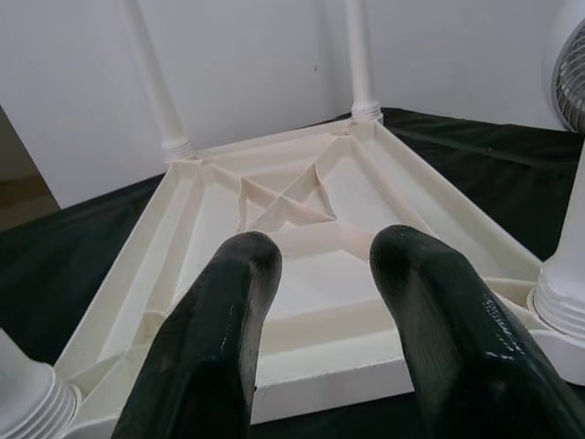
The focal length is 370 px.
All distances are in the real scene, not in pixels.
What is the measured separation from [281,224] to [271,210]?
0.058 feet

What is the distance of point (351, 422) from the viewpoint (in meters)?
0.179

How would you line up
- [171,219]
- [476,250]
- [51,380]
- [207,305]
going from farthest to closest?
[171,219] > [476,250] > [51,380] > [207,305]

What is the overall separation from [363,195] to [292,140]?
142 mm

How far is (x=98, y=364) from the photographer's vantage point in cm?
19.6

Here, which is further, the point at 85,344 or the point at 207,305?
the point at 85,344

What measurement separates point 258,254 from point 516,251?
191 millimetres

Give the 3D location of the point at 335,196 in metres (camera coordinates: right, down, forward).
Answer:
(0.039, -0.023, 0.365)

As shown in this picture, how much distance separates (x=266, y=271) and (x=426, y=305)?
37mm

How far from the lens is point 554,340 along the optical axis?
17.0cm

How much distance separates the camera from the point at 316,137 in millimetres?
452

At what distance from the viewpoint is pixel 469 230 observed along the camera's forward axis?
26.5 cm

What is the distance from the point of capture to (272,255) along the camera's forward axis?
3.80 inches

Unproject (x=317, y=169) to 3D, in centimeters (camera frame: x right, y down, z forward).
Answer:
(2.2, -5.2, 39.0)

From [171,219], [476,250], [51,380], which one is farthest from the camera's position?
[171,219]

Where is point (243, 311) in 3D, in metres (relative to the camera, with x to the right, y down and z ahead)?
(-0.009, 0.016, 0.066)

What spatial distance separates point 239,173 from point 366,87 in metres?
0.193

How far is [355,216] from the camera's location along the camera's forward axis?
327mm

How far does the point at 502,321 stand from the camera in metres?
0.062

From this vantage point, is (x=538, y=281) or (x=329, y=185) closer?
(x=538, y=281)

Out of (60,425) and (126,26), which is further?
(126,26)

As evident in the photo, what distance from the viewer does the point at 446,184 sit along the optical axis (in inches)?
11.71

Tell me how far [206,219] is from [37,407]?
22.1 cm
